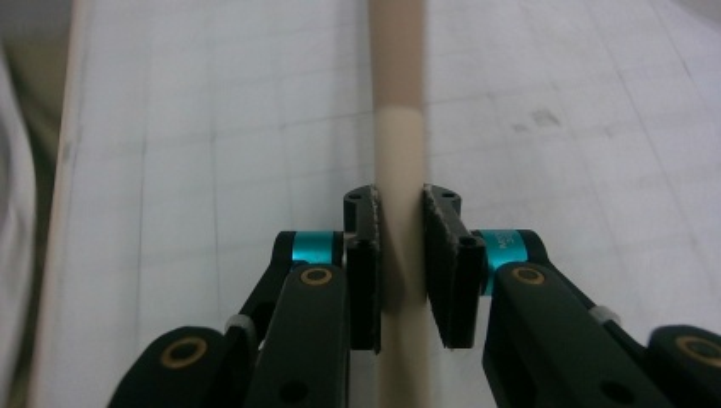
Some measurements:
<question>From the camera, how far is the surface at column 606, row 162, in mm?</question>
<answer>118</answer>
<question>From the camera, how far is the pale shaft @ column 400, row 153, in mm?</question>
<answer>96</answer>
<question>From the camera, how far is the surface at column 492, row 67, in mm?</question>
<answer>130</answer>
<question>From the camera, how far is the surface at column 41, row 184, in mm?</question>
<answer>123</answer>
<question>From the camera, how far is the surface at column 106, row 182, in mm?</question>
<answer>122</answer>
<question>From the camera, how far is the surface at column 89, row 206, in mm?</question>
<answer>119</answer>
